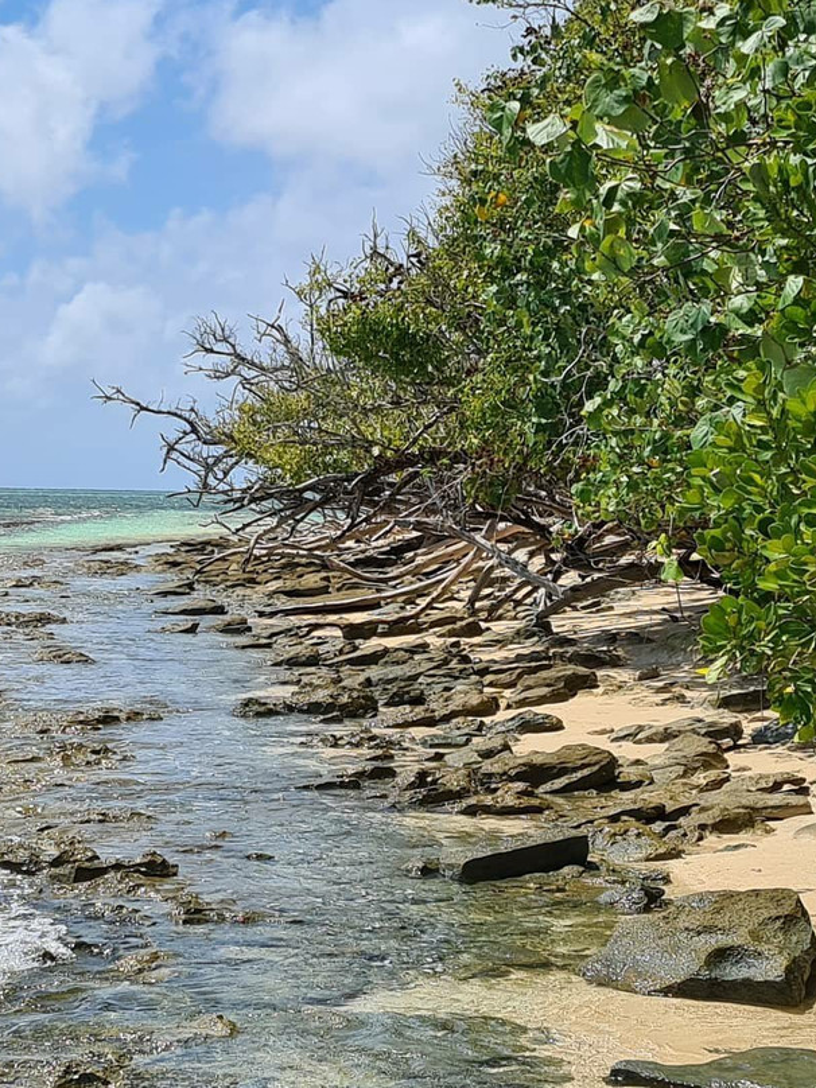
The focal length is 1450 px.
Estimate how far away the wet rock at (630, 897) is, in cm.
847.7
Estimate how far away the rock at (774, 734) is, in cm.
1232.0
